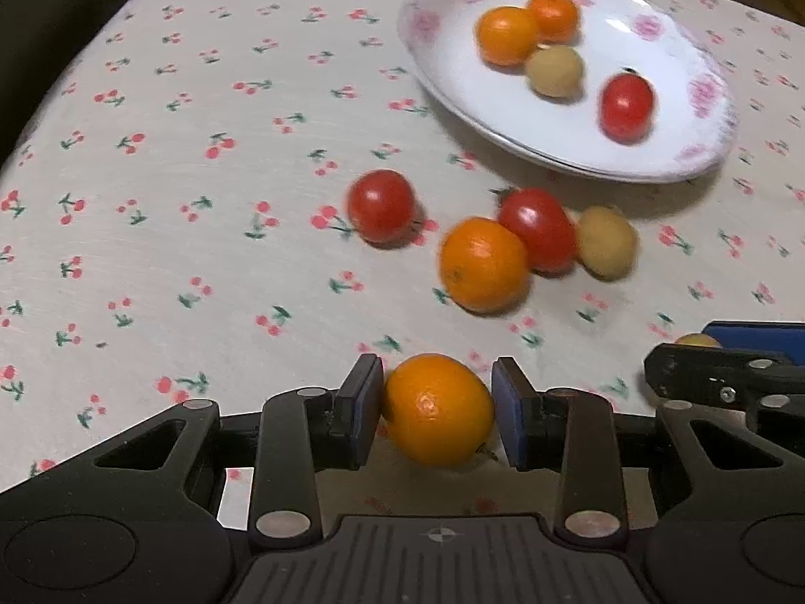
If a cloth were dragged sideways across the view toward the right, which would be the final one it met, the orange at column 436, row 406 or the yellow fruit at column 608, row 238? Answer: The yellow fruit.
To bring the camera into contact with one of the orange at column 436, row 406 or the yellow fruit at column 608, row 238, which needs more travel? Answer: The yellow fruit.
Would pulling the yellow fruit at column 608, row 238 toward the orange at column 436, row 406 mean dragging it to the right in the image? Answer: No.
If the photo were read like a map with north at the top, which of the orange at column 436, row 406 or the yellow fruit at column 608, row 238 would be further south? Answer: The orange.
A rope from the camera is just long enough to reach the yellow fruit at column 608, row 238. Would it reach the orange at column 436, row 406 too? Answer: Yes.
If I push the cherry-print cloth at column 163, row 245 from its right side, will it move away from the centre or toward the centre of the photo? Answer: Away from the centre.
